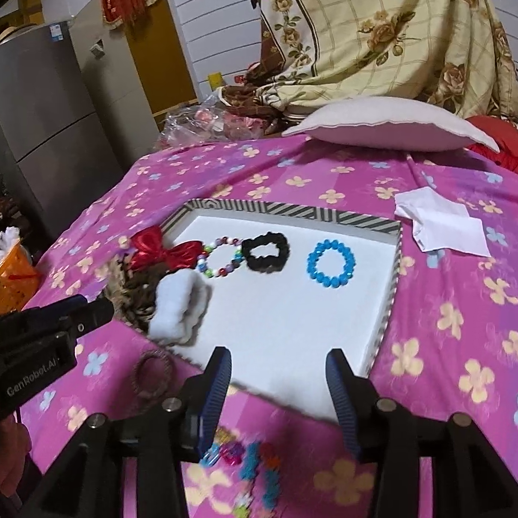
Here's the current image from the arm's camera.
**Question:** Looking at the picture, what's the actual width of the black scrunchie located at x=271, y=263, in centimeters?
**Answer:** roughly 5 centimeters

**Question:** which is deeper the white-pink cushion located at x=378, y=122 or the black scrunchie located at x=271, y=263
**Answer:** the white-pink cushion

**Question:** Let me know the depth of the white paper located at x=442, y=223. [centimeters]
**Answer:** roughly 28 centimeters

